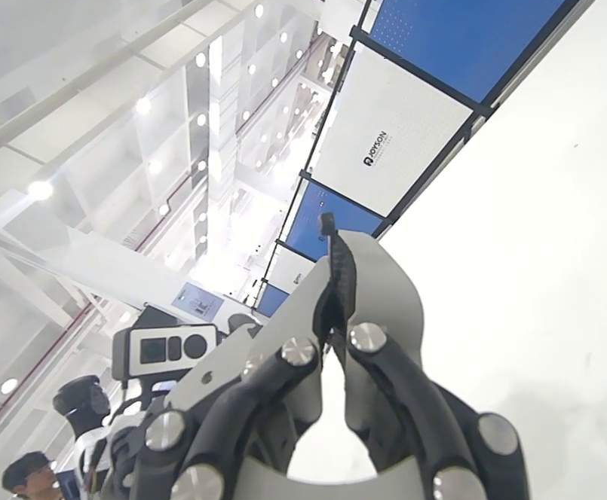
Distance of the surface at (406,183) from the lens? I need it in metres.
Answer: 3.022 metres
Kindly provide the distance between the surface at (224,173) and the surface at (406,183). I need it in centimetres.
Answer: 659.3 centimetres
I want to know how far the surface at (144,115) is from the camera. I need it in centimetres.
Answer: 742.0 centimetres
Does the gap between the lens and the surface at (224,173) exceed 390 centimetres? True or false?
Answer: true
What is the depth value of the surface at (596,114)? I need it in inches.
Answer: 9.4 inches
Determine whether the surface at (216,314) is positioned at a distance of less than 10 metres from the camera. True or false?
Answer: true
